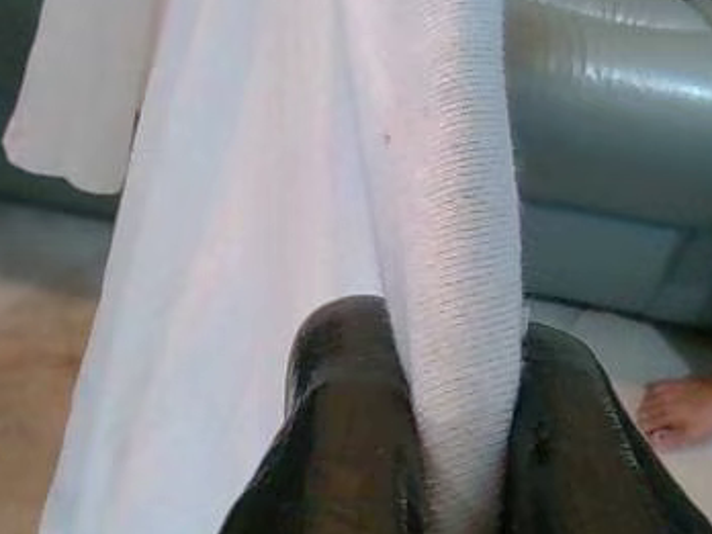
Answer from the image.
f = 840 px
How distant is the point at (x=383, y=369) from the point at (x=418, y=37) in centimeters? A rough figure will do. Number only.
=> 3
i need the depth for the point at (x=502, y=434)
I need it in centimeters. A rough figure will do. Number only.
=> 7
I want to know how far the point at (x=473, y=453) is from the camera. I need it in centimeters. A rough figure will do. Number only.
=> 7
